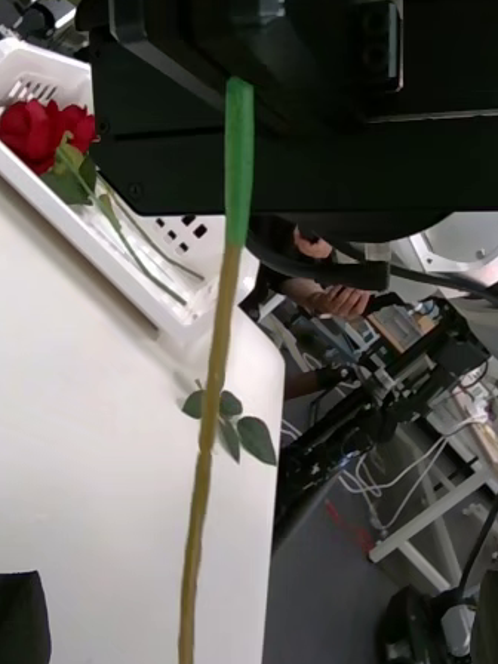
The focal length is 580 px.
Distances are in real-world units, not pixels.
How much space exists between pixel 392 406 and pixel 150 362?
0.52 meters

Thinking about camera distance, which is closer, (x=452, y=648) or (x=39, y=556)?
(x=39, y=556)

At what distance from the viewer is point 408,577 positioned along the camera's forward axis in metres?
2.89

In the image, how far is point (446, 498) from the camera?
2.66 metres

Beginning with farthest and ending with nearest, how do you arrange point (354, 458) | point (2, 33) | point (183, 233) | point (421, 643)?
point (421, 643)
point (2, 33)
point (354, 458)
point (183, 233)

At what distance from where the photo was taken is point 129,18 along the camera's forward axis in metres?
0.08

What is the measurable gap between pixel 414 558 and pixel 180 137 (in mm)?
2997

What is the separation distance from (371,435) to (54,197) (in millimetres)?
657

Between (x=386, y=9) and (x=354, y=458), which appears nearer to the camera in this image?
(x=386, y=9)

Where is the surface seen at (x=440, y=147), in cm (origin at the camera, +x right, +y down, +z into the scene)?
(4.0, -3.9, 11.8)

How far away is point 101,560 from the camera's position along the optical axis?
0.37 m

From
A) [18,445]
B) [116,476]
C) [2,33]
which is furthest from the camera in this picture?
[2,33]

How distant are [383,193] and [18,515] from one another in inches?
12.20

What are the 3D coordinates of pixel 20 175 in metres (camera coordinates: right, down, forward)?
(-0.237, -0.163, 0.599)

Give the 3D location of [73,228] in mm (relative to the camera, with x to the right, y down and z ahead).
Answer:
(-186, -110, 615)

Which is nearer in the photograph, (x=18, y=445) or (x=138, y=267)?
(x=18, y=445)

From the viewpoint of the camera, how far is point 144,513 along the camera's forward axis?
1.441 ft

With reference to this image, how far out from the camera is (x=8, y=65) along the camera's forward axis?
606 mm

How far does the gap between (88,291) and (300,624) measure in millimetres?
1696

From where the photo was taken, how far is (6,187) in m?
0.63

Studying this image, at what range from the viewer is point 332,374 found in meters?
1.16

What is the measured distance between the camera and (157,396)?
0.58 metres

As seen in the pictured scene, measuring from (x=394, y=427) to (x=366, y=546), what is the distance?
2015 mm
